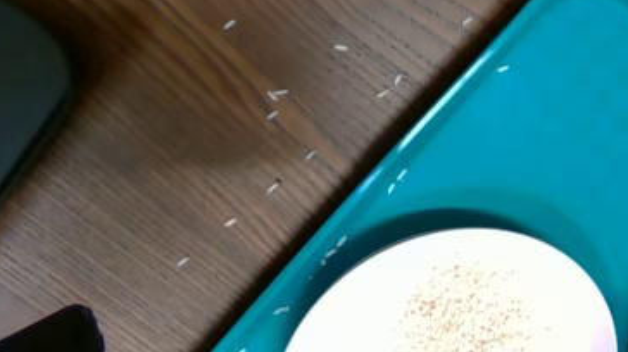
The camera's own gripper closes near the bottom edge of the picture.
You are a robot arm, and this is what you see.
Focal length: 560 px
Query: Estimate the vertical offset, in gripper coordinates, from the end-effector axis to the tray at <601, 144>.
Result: down by 60 millimeters
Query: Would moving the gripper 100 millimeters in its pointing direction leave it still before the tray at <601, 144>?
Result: yep
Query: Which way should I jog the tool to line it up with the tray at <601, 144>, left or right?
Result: right
